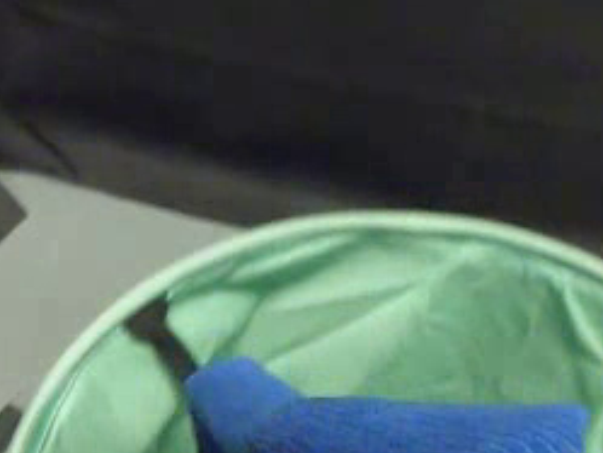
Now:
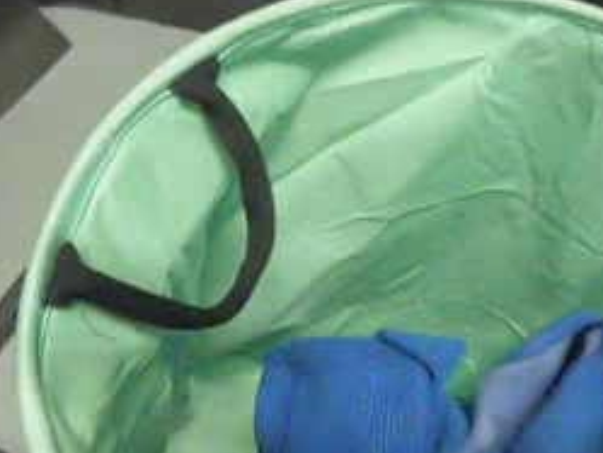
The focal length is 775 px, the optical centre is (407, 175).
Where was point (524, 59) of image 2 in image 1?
[460, 283]
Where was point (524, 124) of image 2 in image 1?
[461, 338]
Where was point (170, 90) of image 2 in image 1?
[122, 328]
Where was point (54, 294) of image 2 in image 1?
out of view
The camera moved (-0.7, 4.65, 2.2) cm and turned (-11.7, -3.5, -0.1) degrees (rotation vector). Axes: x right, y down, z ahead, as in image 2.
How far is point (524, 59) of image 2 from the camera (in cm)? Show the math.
Match in image 1: (460, 283)
Lens distortion: too large to triangulate
Depth by eye ≈ 38.9 cm
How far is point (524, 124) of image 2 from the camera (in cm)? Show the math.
Match in image 1: (461, 338)
Lens distortion: too large to triangulate
Depth by eye ≈ 42.5 cm
